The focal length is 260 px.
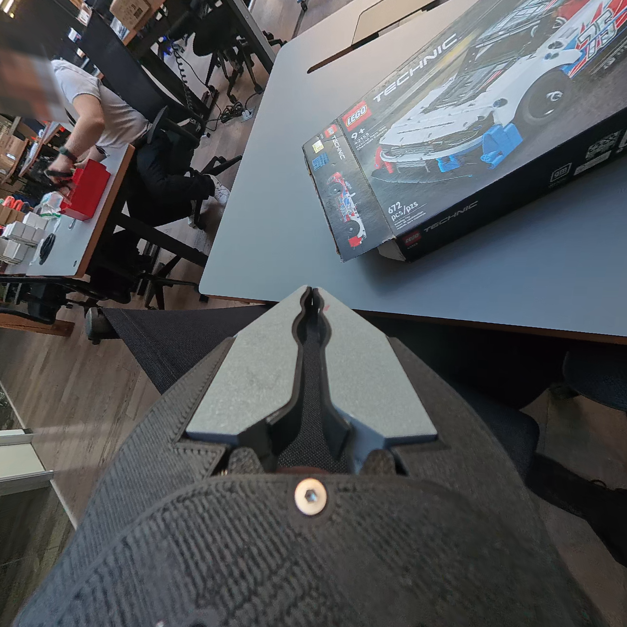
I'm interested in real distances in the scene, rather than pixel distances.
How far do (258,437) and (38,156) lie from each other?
540.9cm

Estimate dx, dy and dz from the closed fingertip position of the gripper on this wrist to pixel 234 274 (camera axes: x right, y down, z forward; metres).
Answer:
(-0.171, -0.071, 0.421)

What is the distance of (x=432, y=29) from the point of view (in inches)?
18.36

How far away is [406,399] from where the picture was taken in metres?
0.073

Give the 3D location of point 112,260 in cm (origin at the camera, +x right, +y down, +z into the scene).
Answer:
(-120.9, -31.9, 158.2)

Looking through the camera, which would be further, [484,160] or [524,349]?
[524,349]

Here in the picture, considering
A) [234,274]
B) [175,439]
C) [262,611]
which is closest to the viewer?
[262,611]

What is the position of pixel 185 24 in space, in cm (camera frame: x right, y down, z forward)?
(-109.5, -246.7, 224.7)

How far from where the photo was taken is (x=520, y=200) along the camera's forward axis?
0.300m

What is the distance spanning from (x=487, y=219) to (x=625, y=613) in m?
1.029

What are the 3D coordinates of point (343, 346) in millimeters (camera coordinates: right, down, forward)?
(11, 12, 92)

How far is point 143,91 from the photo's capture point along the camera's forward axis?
60.81 inches

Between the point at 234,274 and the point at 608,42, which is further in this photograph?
the point at 234,274

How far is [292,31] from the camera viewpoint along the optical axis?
2.297m

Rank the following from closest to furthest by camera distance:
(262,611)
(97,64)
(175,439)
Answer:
(262,611) → (175,439) → (97,64)

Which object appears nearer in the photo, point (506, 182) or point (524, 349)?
point (506, 182)

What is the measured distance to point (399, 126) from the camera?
1.167 ft

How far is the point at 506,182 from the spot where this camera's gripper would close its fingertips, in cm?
26.2

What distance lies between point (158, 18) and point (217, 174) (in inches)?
39.60

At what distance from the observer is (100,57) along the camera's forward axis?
147.7 cm

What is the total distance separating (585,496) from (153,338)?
921 mm

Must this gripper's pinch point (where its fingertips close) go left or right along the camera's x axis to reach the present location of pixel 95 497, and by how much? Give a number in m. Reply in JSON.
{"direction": "left", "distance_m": 0.044}

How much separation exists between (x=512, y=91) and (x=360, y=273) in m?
0.260

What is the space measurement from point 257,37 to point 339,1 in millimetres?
833

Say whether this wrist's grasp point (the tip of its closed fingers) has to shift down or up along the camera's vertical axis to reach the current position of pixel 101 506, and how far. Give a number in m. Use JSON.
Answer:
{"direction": "down", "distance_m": 0.053}

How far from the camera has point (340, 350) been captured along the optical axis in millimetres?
90

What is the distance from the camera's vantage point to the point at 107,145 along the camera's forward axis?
5.106 ft
